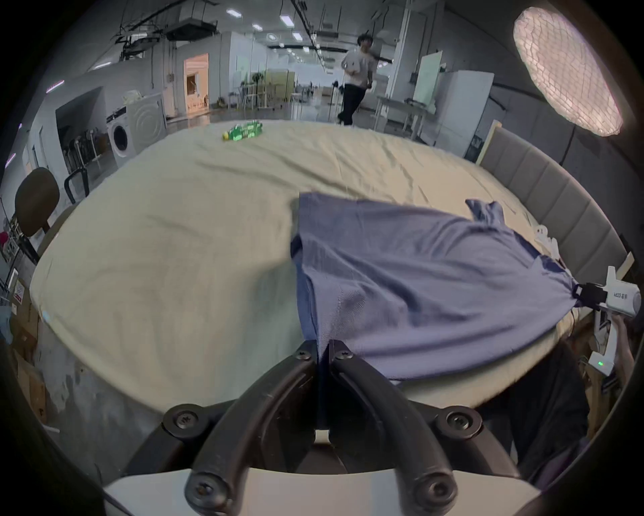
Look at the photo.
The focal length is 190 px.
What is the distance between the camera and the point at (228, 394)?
5.0 inches.
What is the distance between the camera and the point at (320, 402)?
3.2 inches.
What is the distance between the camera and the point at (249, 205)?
11.7 inches.
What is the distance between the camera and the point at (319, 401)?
3.2 inches.
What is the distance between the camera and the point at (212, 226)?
10.0 inches.
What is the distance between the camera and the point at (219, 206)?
11.3 inches.
